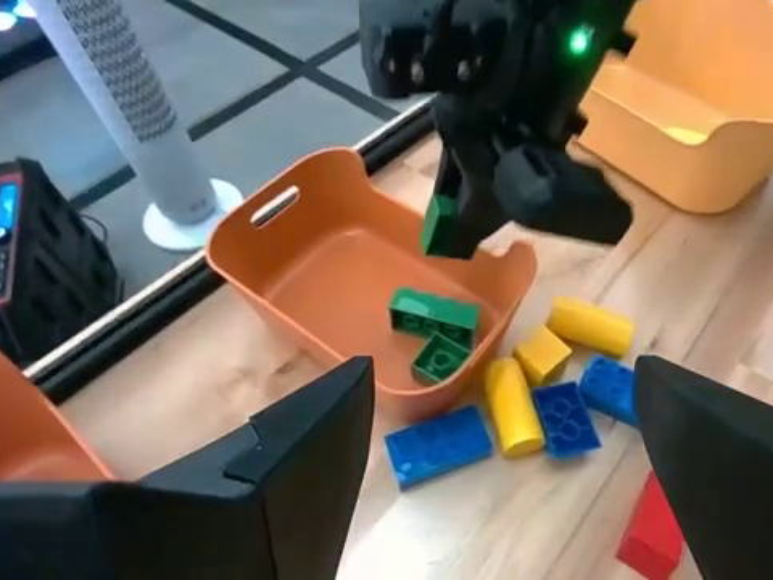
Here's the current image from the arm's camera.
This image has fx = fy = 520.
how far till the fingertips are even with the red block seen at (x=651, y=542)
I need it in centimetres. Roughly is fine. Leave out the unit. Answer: 14
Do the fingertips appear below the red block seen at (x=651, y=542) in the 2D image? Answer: no
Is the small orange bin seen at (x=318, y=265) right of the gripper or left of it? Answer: left
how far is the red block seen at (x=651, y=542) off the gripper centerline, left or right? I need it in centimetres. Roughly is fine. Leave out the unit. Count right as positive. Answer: 10
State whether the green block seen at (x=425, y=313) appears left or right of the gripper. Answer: left
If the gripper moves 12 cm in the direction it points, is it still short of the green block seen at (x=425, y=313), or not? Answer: yes
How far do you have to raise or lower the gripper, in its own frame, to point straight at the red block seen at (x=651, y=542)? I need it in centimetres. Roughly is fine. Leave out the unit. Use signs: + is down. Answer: 18
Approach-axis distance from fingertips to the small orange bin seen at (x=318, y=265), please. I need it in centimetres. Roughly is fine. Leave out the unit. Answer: 33
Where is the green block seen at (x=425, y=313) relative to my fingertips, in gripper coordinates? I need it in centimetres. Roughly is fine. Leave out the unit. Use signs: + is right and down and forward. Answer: (-3, 9, 25)
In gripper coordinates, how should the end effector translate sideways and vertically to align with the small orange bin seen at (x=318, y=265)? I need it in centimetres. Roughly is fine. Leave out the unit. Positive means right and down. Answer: (-13, 7)
